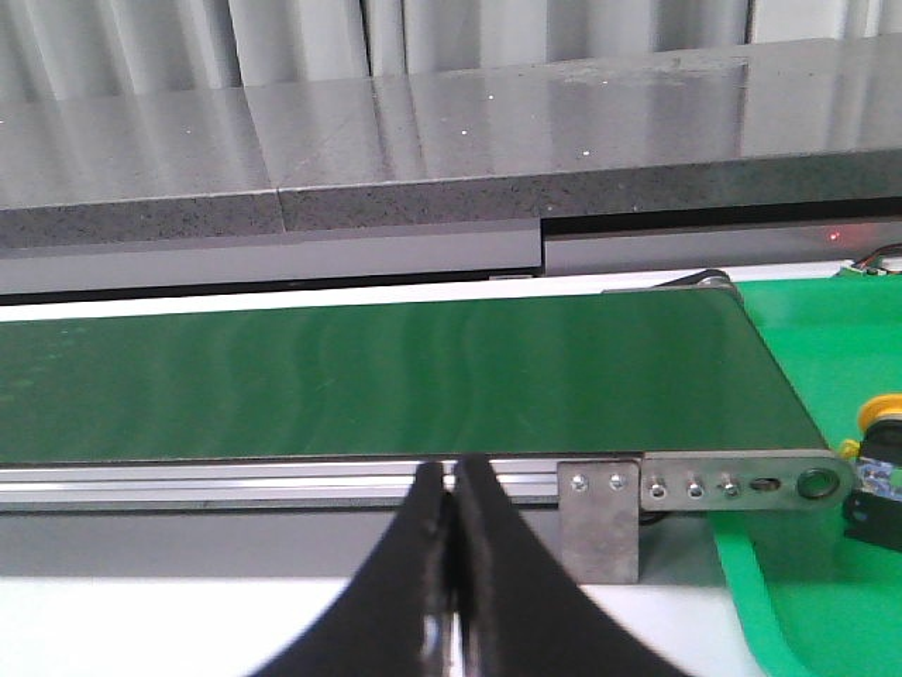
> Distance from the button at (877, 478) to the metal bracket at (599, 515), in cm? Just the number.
13.1
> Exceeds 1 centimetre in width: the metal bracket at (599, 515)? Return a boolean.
True
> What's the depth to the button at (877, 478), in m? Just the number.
0.318
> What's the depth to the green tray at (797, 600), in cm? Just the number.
29.9
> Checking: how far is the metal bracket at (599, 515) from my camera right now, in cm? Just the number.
30.0
